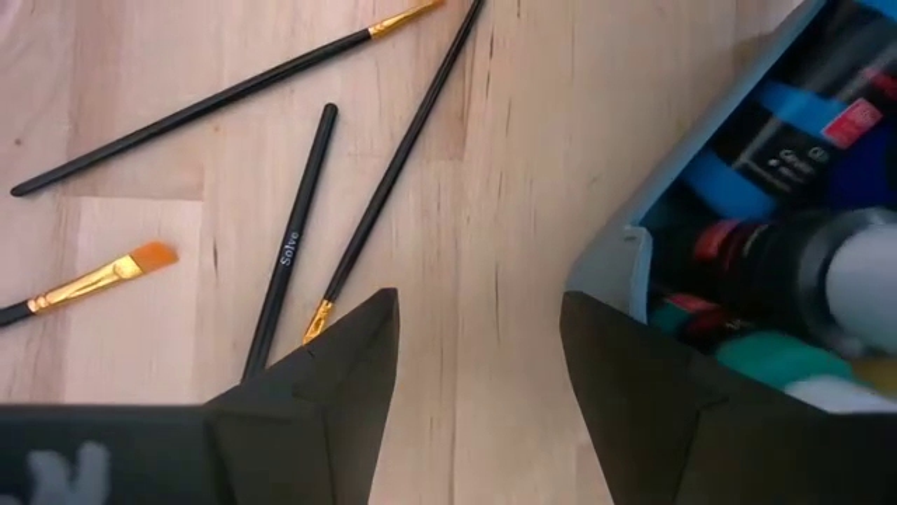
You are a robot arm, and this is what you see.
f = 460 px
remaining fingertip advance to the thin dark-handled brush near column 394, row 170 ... 7.1 centimetres
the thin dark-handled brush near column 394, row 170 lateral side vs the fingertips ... Left
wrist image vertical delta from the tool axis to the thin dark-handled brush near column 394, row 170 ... 2.6 centimetres up
